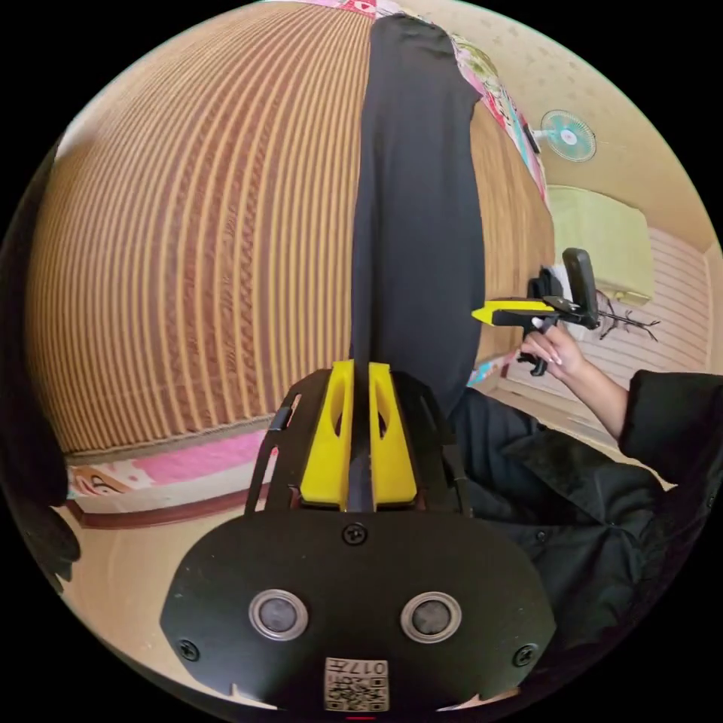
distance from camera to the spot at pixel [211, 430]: 0.16 metres
